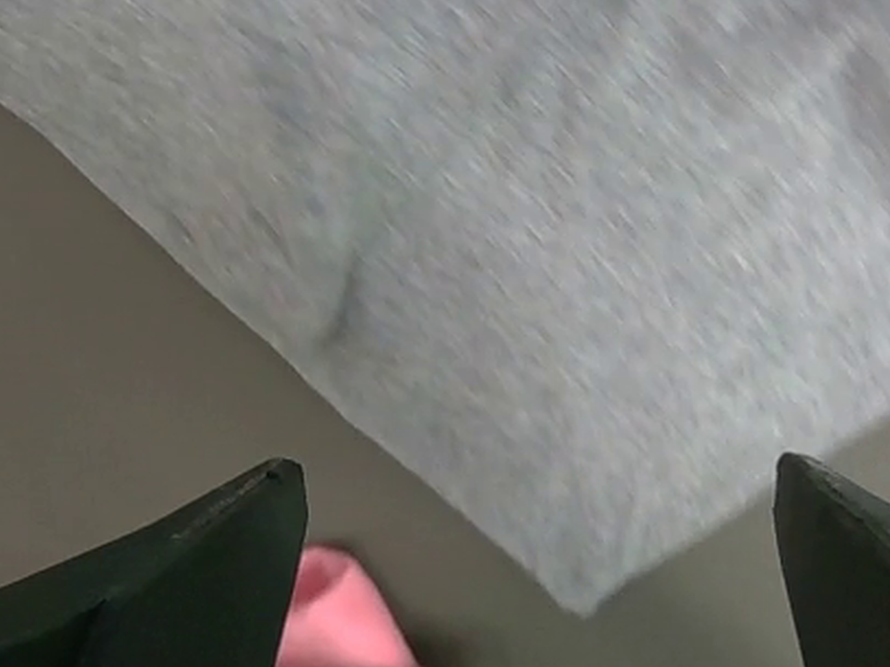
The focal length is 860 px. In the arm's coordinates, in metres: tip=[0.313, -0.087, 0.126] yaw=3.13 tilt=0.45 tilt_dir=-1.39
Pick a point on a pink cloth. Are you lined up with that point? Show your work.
Pink cloth: at (346, 639)
Going straight down, the gripper lands at: (575, 274)
Error right in the image ≈ -0.076 m
Error up in the image ≈ -0.126 m
Image right, in the arm's axes = (cos(yaw), sin(yaw)) = (cos(3.13), sin(3.13)) = (-1.000, 0.012)
Image up, in the arm's axes = (-sin(yaw), cos(yaw)) = (-0.012, -1.000)
Move = error right × image right + error up × image up = -0.076 × (-1.000, 0.012) + (-0.126) × (-0.012, -1.000) = (0.078, 0.125) m
Goal = tip + move = (0.313, -0.087) + (0.078, 0.125) = (0.391, 0.038) m
Distance to move = √(0.078² + 0.125²) = 0.147 m
Lined up (within 0.02 m)? 0.147 ≥ 0.02, so no
